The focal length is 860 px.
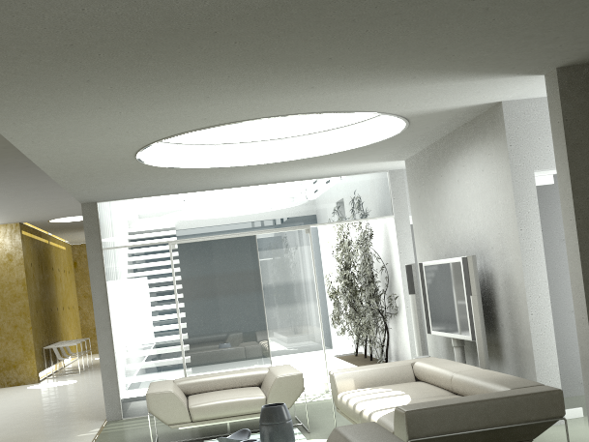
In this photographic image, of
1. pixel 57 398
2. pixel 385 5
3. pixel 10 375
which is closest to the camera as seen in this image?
pixel 385 5

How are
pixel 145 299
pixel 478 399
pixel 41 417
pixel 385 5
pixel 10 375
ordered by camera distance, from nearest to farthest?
pixel 385 5, pixel 478 399, pixel 145 299, pixel 41 417, pixel 10 375

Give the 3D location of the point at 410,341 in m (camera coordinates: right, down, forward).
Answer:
(1.49, 1.55, 10.95)

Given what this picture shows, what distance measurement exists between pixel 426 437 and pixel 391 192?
6.18 metres

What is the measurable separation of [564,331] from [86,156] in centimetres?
431

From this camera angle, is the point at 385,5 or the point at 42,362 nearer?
the point at 385,5

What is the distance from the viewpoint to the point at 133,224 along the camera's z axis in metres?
10.6

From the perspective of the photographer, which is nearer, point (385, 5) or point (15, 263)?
point (385, 5)

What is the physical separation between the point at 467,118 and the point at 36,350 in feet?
40.5

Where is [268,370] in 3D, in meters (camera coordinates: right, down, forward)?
(-0.27, 1.53, 8.70)

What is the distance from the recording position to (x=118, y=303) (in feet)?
34.5

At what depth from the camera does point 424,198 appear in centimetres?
965

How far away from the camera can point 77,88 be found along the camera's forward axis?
5.03m

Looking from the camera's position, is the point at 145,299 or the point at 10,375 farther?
the point at 10,375

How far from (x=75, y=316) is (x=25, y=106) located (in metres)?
19.8

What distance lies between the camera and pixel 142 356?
10508 millimetres

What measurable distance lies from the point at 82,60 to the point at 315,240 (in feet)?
41.9

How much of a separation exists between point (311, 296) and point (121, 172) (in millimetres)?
3347

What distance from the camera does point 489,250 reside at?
306 inches

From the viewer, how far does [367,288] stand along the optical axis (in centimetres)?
1136

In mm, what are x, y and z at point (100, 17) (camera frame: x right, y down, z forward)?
(-865, -901, 3858)

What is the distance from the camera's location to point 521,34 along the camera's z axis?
5.09 m

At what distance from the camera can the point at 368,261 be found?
11.8 m
